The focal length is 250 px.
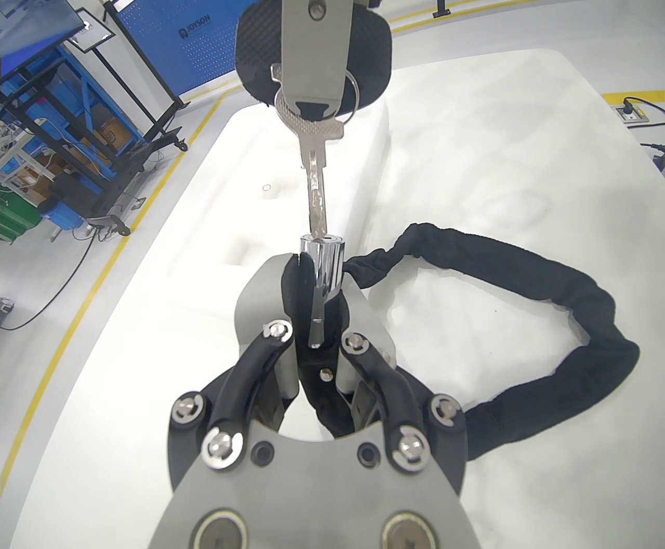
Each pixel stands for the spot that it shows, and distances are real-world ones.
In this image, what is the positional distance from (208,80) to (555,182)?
142.99 inches

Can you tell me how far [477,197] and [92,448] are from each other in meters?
0.449

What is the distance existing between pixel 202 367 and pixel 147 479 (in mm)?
97

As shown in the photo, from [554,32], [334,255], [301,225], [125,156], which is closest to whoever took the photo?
[334,255]

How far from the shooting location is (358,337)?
0.085 m

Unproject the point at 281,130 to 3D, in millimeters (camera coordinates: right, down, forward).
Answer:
(-53, -216, 357)

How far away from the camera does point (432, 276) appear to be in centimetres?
21.1

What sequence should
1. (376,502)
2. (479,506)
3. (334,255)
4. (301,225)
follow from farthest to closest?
(301,225), (479,506), (334,255), (376,502)

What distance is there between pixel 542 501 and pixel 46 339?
2.239 metres

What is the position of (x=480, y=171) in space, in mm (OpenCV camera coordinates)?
(174, -113, 256)

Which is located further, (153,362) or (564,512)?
(153,362)

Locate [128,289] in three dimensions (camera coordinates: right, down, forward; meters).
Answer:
(-0.256, 0.015, 0.328)

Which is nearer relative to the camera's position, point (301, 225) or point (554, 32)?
point (301, 225)

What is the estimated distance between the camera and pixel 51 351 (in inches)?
52.49

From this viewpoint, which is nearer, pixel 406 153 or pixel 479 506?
pixel 479 506

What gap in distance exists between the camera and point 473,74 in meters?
0.357

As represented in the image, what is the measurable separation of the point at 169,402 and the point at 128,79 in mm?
3634

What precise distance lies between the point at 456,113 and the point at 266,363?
15.83 inches

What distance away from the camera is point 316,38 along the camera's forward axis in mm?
73

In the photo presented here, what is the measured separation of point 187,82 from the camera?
276.1 cm

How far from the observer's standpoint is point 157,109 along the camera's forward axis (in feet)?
8.939

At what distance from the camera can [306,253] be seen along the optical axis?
0.105m

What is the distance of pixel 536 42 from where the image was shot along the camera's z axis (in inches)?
52.14
